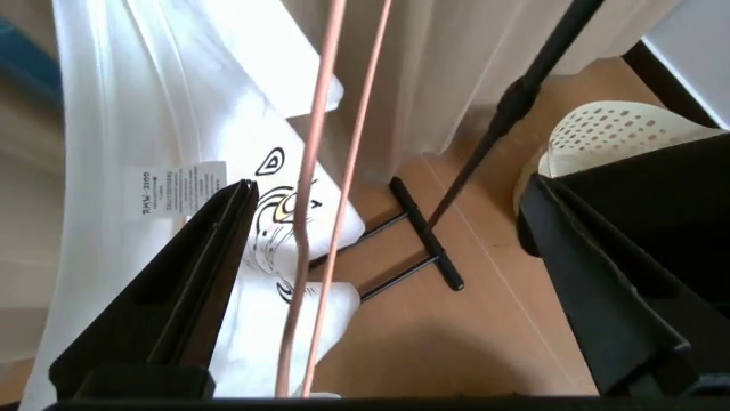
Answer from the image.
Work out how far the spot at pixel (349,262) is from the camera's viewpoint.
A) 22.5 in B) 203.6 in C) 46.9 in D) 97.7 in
C) 46.9 in

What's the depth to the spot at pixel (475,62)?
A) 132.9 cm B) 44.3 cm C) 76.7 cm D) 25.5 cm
C) 76.7 cm

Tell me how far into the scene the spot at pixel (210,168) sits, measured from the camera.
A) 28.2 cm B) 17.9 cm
B) 17.9 cm

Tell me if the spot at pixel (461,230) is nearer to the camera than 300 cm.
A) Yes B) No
A) Yes

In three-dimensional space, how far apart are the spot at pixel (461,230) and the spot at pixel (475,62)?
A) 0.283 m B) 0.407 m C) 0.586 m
C) 0.586 m

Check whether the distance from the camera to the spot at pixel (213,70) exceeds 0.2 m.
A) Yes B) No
A) Yes

